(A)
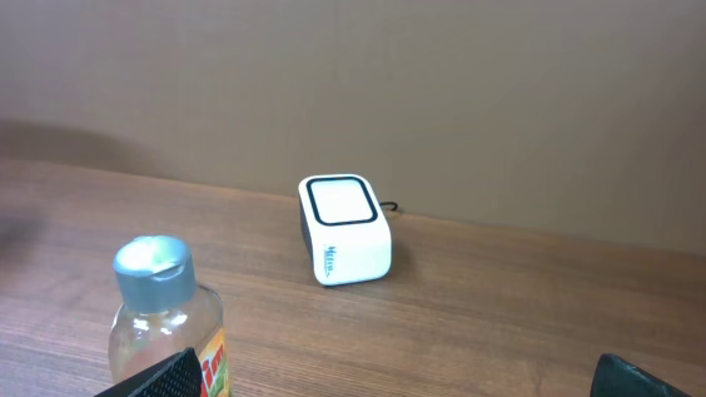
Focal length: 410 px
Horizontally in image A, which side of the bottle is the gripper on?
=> right
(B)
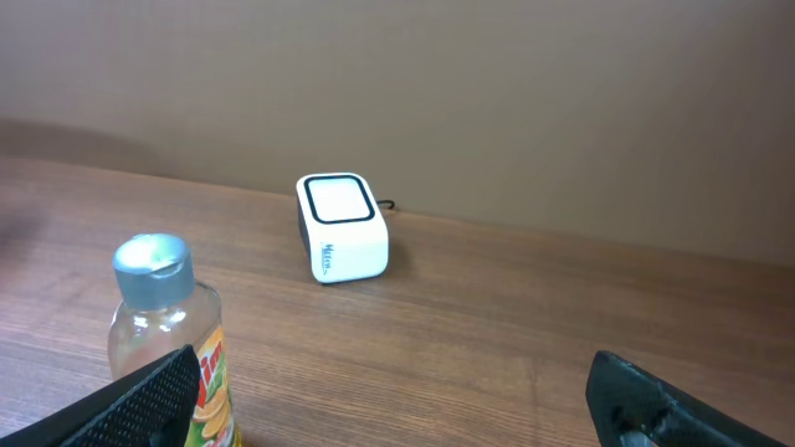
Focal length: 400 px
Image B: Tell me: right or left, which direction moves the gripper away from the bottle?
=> right
